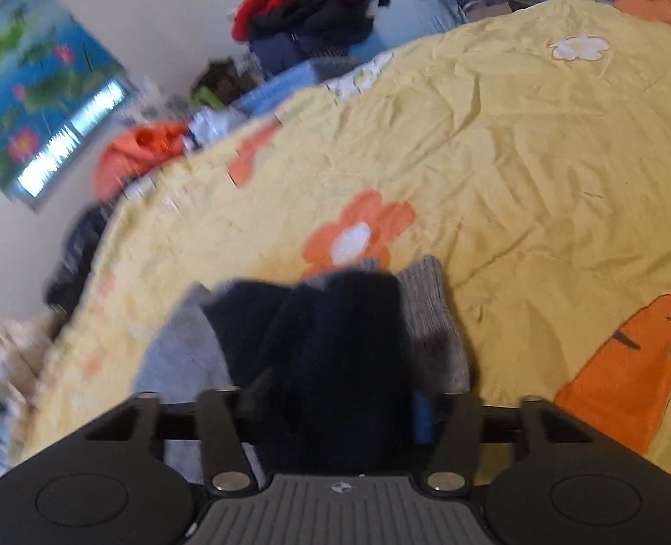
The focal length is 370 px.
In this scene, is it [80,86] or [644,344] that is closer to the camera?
[644,344]

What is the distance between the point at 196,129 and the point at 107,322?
519 mm

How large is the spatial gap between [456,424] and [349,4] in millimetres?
1674

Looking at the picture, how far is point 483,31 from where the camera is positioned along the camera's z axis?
13.56 inches

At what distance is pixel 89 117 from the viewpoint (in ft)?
6.105

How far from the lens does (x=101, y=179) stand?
1011mm

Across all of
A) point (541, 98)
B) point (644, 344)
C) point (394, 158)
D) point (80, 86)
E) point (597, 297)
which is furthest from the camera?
point (80, 86)

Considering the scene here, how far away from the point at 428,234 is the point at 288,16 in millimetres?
1464

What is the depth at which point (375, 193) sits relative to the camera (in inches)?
10.85

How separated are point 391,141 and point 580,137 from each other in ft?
0.548

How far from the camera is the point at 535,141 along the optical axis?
20.4 centimetres

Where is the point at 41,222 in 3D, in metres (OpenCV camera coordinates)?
(-1.765, -0.325, 1.657)

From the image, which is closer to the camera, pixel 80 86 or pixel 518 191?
pixel 518 191

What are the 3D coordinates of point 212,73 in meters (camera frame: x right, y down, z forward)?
(-0.898, -1.464, 2.292)

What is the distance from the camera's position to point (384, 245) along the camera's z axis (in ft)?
0.767

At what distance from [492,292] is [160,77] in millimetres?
2913

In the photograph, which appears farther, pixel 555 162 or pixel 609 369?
pixel 555 162

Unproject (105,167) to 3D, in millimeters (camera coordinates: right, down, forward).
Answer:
(-742, -347, 978)

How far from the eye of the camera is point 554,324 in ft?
0.443

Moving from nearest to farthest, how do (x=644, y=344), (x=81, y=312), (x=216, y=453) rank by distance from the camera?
(x=216, y=453) < (x=644, y=344) < (x=81, y=312)

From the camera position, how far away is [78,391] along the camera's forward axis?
432mm

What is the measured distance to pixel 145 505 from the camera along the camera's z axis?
0.045m

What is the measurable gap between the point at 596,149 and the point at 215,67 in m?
2.797
